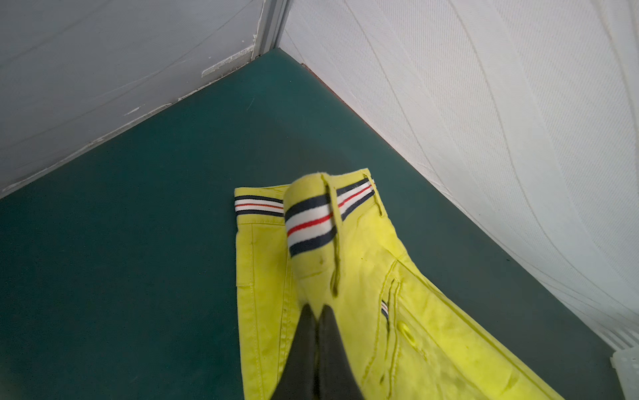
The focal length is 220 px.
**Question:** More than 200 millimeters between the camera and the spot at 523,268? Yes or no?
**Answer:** yes

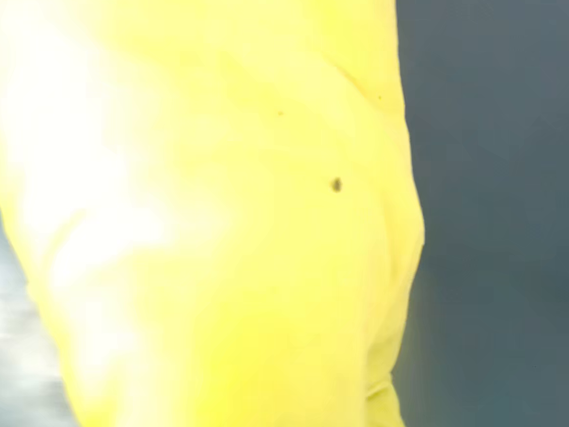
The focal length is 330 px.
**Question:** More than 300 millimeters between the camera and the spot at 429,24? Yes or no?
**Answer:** no

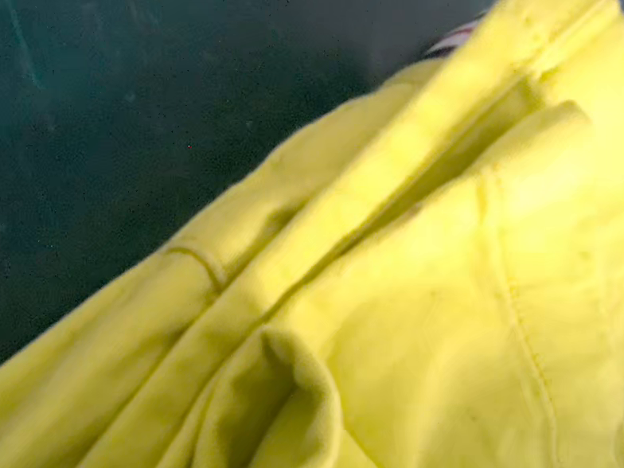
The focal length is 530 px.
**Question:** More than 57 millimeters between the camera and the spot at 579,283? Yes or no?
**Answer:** yes

